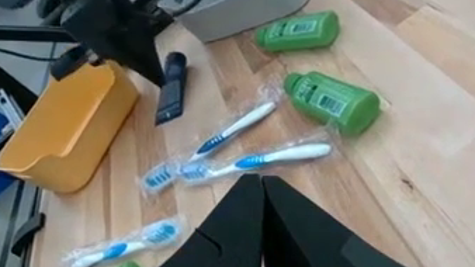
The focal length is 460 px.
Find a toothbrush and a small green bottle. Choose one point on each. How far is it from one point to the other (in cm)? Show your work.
Toothbrush: at (163, 232), depth ≈ 41.8 cm
Small green bottle: at (307, 31), depth ≈ 45.7 cm
Difference across the image ≈ 23.7 cm
Depth difference = 45.7 - 41.8 = 3.9 cm
Straight-line distance = sqrt(difference across the image^2 + depth difference^2) = sqrt(23.7^2 + 3.9^2) = 24.0 cm
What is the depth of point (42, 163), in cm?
55.4
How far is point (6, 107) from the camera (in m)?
0.760
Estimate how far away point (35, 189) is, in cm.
69.8
